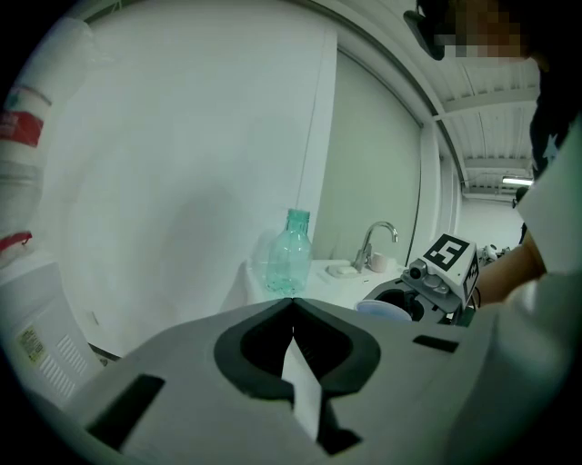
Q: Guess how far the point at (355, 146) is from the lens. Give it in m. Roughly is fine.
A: ~0.76 m
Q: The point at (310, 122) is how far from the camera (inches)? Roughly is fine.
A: ~18 in
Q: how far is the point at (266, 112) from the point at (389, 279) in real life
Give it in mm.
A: ~967 mm
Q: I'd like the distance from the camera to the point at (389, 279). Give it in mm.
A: ~634 mm
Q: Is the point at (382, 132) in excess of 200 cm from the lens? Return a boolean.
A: False
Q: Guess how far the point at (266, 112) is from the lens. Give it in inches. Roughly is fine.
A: ~16 in
